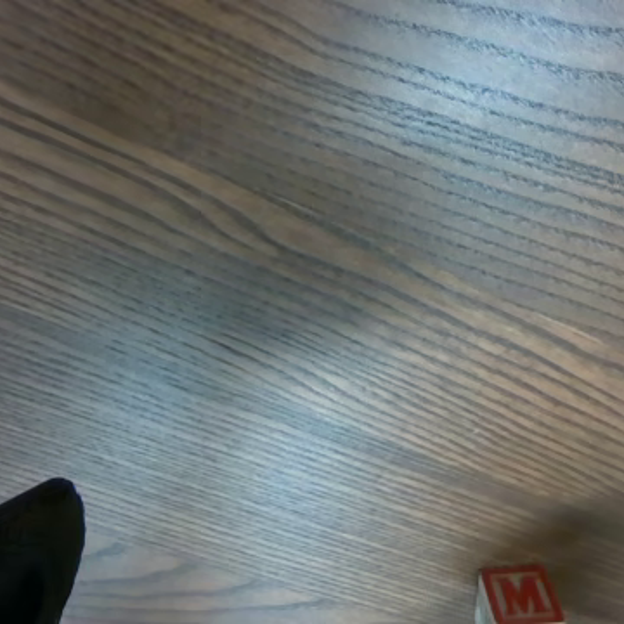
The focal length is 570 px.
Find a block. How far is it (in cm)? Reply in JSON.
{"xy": [515, 598], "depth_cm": 25.0}
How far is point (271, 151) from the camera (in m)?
0.177
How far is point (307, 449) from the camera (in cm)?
22.3
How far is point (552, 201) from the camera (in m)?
0.191
